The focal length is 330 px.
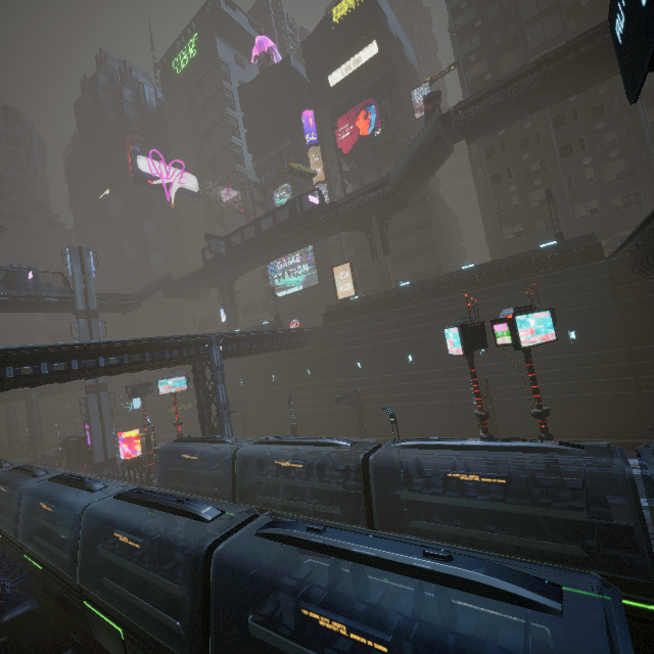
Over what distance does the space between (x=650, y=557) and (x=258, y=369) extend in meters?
37.4

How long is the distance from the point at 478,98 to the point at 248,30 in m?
71.1

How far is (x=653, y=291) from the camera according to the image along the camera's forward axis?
20641 millimetres

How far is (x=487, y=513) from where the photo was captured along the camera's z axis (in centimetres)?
1270

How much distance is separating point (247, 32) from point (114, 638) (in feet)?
316

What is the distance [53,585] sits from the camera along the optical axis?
14.4 meters

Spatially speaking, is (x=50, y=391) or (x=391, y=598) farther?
(x=50, y=391)

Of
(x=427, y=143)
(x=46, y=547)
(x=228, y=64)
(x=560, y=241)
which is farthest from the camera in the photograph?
(x=228, y=64)

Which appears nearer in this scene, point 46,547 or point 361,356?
point 46,547

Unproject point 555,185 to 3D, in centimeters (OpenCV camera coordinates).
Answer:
(2235, -1385, 3200)

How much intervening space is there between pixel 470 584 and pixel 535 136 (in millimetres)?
41290

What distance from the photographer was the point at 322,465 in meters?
15.2

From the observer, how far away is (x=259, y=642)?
859cm

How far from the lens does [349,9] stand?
43938 millimetres

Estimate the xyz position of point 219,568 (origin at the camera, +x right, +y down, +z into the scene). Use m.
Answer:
(-2.67, 5.98, 8.09)

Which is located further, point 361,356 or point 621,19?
point 361,356

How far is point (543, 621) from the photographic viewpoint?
971cm

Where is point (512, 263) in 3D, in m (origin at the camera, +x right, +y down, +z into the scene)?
(14.45, -4.98, 25.48)

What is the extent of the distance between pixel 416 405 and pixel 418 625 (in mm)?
25217

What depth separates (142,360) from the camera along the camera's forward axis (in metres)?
21.6

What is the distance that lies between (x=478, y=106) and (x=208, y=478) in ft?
115

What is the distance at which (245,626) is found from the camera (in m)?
8.38

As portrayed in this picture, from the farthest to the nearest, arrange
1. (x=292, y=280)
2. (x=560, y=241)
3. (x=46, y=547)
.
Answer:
(x=292, y=280), (x=560, y=241), (x=46, y=547)
